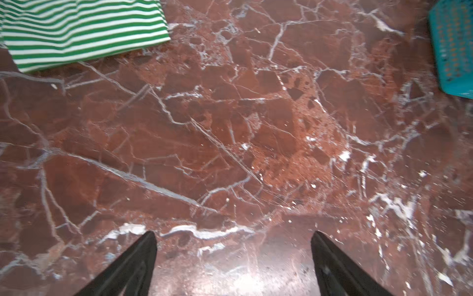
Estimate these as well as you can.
(1) I need to center on the green-and-white striped garment at (53, 32). Shift left or right?
Solution: left
(2) What's the approach distance from the fingertips to the green-and-white striped garment at (53, 32)?
Solution: roughly 20.3 cm
(3) Self-check: in my camera frame, up or down to aim at the green-and-white striped garment at (53, 32)?
Solution: up
